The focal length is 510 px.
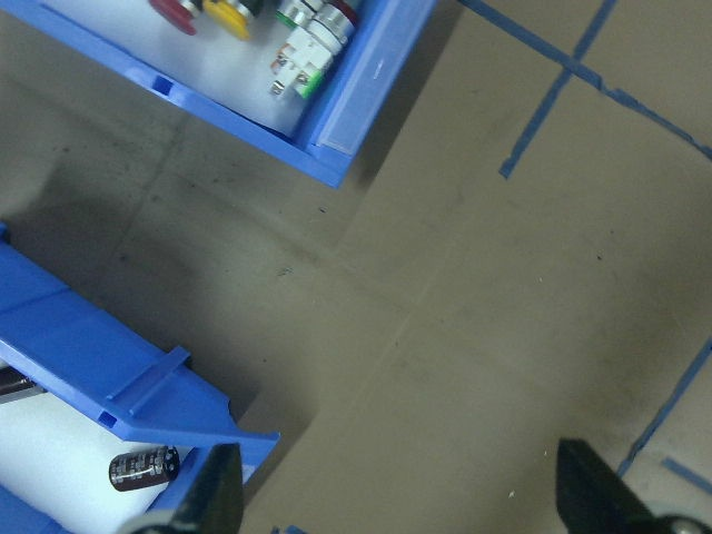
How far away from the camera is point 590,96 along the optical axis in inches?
16.18

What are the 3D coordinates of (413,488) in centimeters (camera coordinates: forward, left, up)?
(46.9, -4.8, -20.3)

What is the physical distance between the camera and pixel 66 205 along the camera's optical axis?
1.417 feet

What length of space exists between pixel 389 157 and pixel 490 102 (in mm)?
91

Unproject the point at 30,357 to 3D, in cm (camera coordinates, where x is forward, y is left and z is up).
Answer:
(31.6, 20.3, -5.6)

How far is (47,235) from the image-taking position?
0.43 meters

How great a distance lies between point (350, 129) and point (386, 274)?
149 millimetres

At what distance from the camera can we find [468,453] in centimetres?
46.3

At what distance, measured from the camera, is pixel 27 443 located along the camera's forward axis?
428mm

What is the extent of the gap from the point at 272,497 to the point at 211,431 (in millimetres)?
121

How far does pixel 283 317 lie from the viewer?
445 millimetres

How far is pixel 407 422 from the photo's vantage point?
18.07 inches

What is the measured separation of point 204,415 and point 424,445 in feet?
0.64

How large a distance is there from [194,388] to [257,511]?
0.442ft

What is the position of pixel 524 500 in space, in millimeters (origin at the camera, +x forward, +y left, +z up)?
(470, -150, -214)

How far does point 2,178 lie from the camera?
1.407 feet

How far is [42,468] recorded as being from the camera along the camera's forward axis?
430 millimetres

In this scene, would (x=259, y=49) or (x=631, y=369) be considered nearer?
(x=259, y=49)

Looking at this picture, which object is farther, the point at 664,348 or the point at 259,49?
the point at 664,348

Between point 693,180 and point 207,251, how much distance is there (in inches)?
16.06
